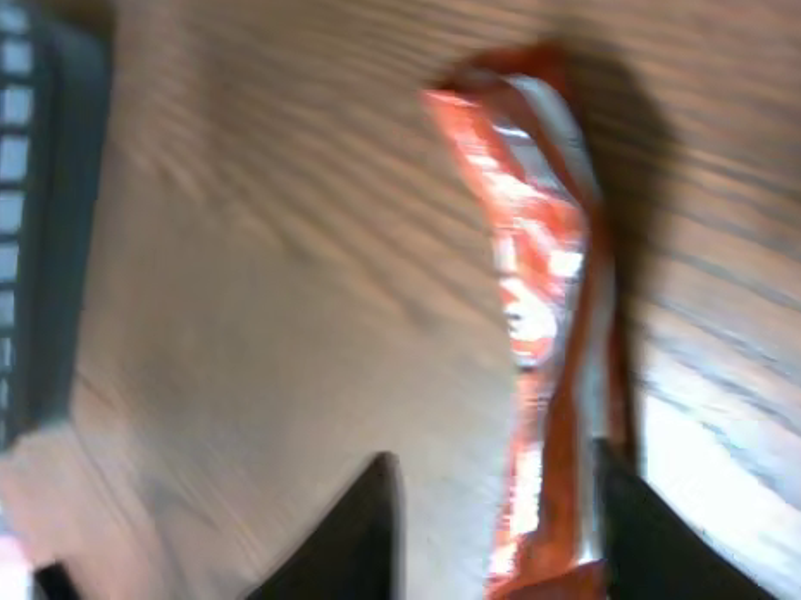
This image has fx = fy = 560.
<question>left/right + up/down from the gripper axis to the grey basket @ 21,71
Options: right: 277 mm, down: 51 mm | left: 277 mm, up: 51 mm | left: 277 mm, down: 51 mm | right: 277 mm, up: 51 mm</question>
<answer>left: 277 mm, up: 51 mm</answer>
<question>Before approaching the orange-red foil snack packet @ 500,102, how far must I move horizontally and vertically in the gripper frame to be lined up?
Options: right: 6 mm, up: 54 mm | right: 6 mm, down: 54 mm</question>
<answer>right: 6 mm, up: 54 mm</answer>
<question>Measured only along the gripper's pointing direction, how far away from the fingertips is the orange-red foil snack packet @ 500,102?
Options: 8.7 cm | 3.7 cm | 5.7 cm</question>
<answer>8.7 cm</answer>
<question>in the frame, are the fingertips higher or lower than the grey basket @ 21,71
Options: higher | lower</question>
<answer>lower</answer>
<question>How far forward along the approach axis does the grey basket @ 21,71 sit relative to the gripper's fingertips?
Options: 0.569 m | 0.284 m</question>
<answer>0.284 m</answer>
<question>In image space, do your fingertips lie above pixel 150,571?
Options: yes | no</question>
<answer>yes</answer>
